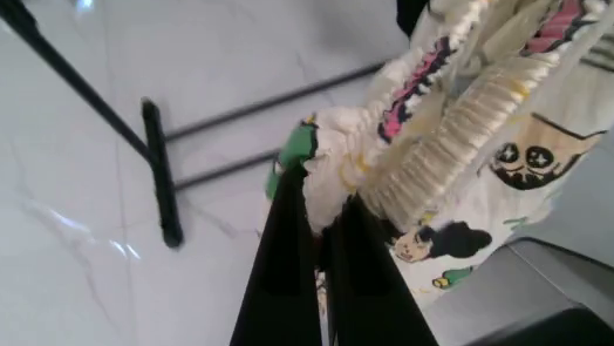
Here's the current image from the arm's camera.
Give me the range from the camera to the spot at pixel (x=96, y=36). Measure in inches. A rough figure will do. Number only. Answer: 44
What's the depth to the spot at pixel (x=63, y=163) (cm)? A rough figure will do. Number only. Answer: 92
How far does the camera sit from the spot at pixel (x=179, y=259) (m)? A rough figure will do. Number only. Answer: 0.79
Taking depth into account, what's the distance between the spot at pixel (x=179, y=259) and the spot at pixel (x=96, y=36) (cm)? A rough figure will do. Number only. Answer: 77
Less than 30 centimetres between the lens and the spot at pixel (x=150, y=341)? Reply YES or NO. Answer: NO
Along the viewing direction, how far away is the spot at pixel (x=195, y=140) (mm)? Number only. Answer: 920
